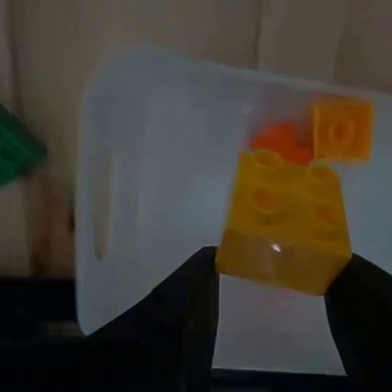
The picture puts the spot at pixel <52, 108> at a depth of 21.9 cm.
The scene depth at the white tray located at <161, 163> is 22.5 cm.
As the crow flies, the white tray located at <161, 163> to the yellow brick located at <284, 224> is 15.0 cm.
Out of the yellow brick located at <284, 224> and the spot at pixel <193, 166>, closest to the camera is the yellow brick located at <284, 224>.
